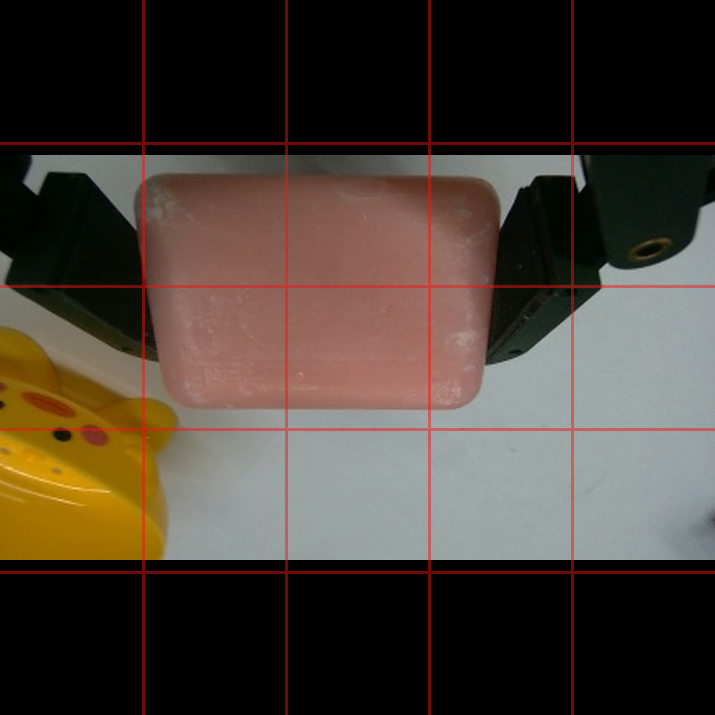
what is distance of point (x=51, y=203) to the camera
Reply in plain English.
Maybe 3 inches.
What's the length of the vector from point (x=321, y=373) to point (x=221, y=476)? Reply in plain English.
6 inches
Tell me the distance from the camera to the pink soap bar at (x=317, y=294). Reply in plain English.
Approximately 3 inches.
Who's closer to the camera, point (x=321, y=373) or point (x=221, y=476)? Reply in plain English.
Point (x=321, y=373), by the look of it.
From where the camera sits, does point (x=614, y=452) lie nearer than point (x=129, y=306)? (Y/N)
N
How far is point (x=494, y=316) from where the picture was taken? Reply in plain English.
Maybe 3 inches.
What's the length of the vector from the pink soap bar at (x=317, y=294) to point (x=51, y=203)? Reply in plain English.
I get 2 inches.
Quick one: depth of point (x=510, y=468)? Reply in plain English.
Point (x=510, y=468) sits about 9 inches away.
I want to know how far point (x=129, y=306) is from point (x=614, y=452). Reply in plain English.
That's roughly 10 inches.
